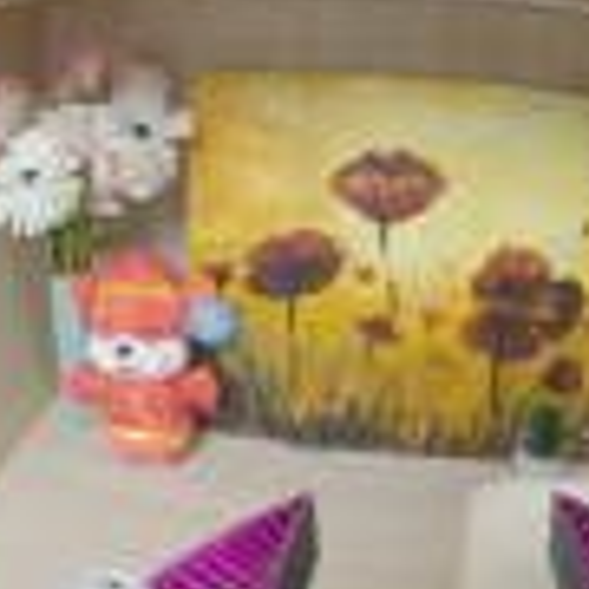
Query: How far from the camera would you say pixel [337, 147] is?
Result: 0.530 m.
Query: How far is pixel [395, 356] from me, looking through this camera?
Result: 0.571 m.
Query: Can you tell how far pixel [461, 179] is from the camera?
Result: 0.507 m.
Query: Find the real distance, not the image one, between pixel [337, 147] and pixel [81, 153].
Result: 0.246 m.
Query: How far from the camera would you say pixel [428, 428] is?
Result: 0.585 m.
Query: From pixel [147, 35], how far is pixel [461, 179]?
Result: 0.379 m.
Query: Give me the direct distance from pixel [35, 389] to pixel [395, 356].
Result: 0.465 m.
Query: What's the camera's distance to pixel [81, 153]?
Result: 0.508 m.
